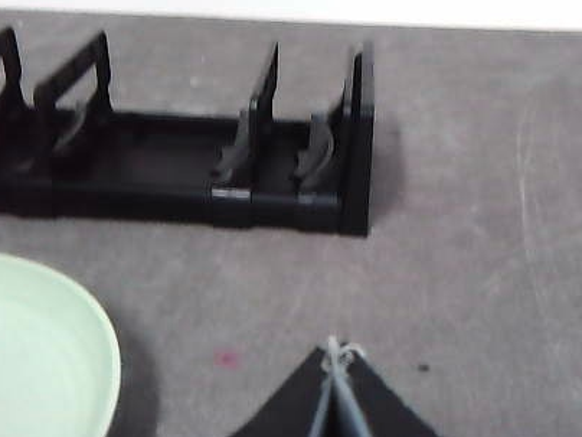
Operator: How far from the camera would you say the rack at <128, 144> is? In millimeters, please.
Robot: 472 mm, roughly.
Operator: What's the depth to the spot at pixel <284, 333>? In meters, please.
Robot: Its depth is about 0.308 m.
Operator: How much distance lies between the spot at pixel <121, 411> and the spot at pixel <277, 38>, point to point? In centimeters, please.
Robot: My estimate is 49.4 cm.
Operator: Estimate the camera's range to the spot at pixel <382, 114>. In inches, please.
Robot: Estimated at 20.8 in.
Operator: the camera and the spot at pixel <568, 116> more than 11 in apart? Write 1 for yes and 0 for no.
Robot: 1
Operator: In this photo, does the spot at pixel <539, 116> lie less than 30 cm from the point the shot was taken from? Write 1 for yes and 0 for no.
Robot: 0
